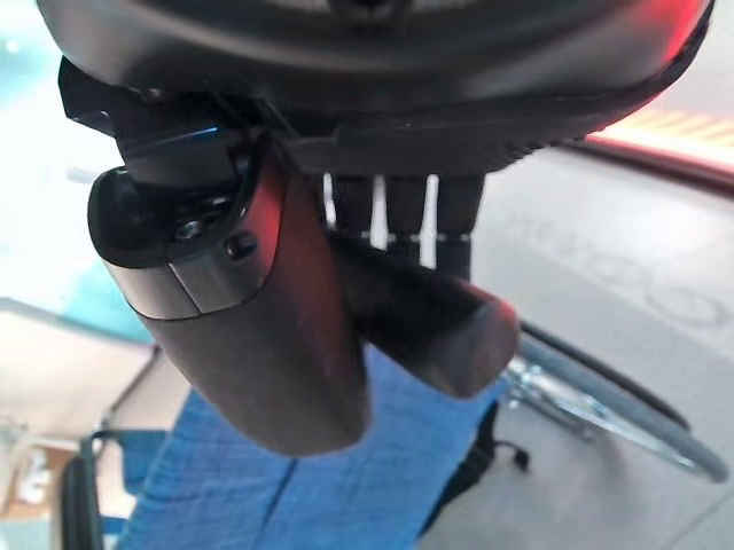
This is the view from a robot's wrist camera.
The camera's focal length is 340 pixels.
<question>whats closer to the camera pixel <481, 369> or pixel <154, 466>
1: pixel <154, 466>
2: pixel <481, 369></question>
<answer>2: pixel <481, 369></answer>
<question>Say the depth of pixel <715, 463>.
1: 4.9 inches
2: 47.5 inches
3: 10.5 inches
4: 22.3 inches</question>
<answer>3: 10.5 inches</answer>
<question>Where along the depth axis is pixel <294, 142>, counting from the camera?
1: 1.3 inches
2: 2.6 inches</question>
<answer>2: 2.6 inches</answer>
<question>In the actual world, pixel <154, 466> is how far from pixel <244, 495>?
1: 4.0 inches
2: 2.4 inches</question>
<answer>1: 4.0 inches</answer>
